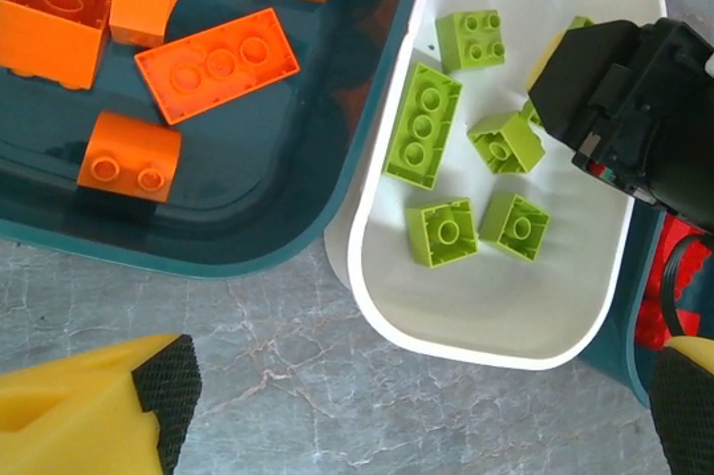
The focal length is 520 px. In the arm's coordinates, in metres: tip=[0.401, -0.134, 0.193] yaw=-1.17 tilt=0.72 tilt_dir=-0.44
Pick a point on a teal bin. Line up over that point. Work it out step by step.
Teal bin: at (266, 232)
Going straight down, the gripper lands at: (257, 265)
Gap right in the picture ≈ 0.013 m
Gap up in the picture ≈ 0.008 m
Picture right, in the arm's axes = (cos(yaw), sin(yaw)) = (cos(-1.17), sin(-1.17)) = (0.390, -0.921)
Picture up, in the arm's axes = (-sin(yaw), cos(yaw)) = (0.921, 0.390)
Move = gap right × picture right + gap up × picture up = 0.013 × (0.390, -0.921) + 0.008 × (0.921, 0.390) = (0.012, -0.009) m
Target = tip + move = (0.401, -0.134) + (0.012, -0.009) = (0.413, -0.143) m
Distance to move = √(0.012² + (-0.009)²) = 0.015 m
Lined up already (within 0.02 m)? 0.015 < 0.02, so yes
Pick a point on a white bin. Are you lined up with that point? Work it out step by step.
White bin: at (478, 345)
Going straight down, the gripper lands at: (257, 265)
Gap right in the picture ≈ 0.104 m
Gap up in the picture ≈ -0.050 m
Picture right, in the arm's axes = (cos(yaw), sin(yaw)) = (cos(-1.17), sin(-1.17)) = (0.390, -0.921)
Picture up, in the arm's axes = (-sin(yaw), cos(yaw)) = (0.921, 0.390)
Move = gap right × picture right + gap up × picture up = 0.104 × (0.390, -0.921) + (-0.050) × (0.921, 0.390) = (-0.005, -0.115) m
Target = tip + move = (0.401, -0.134) + (-0.005, -0.115) = (0.396, -0.249) m
Distance to move = √((-0.005)² + (-0.115)²) = 0.115 m
Lined up (within 0.02 m)? 0.115 ≥ 0.02, so no
